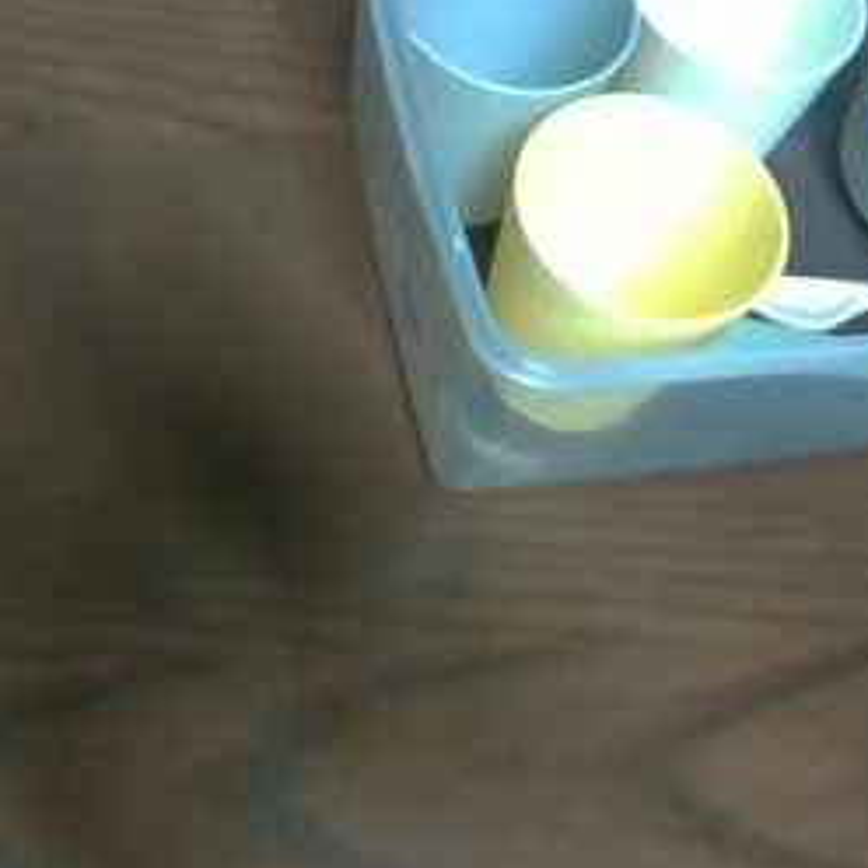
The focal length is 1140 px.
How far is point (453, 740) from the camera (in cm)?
31.7
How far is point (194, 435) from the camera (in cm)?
34.7
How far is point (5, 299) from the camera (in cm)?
35.7
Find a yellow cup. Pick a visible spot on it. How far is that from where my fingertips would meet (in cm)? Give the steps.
Where the fingertips would meet: pixel (360, 790), depth ≈ 9.5 cm
Yellow cup: pixel (645, 229), depth ≈ 33.9 cm
Forward = object depth − fingertip depth = 33.9 − 9.5 = 24.4 cm
Right of the fingertips ≈ 8.3 cm
Down from the fingertips ≈ -8.1 cm
Straight-line distance = √(forward² + right² + down²) = √(24.4² + 8.3² + (-8.1)²) = 27.0 cm
